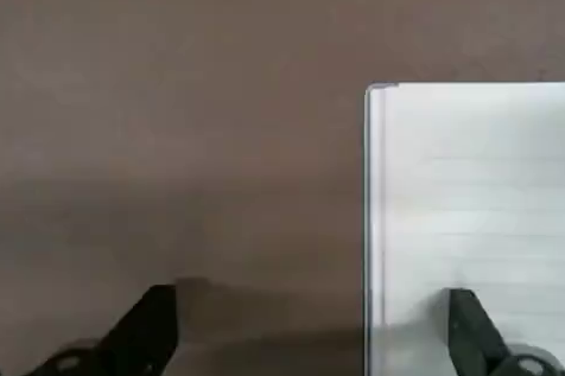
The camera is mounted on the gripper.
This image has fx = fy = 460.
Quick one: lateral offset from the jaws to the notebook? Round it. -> right 3in
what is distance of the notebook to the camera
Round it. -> 6in
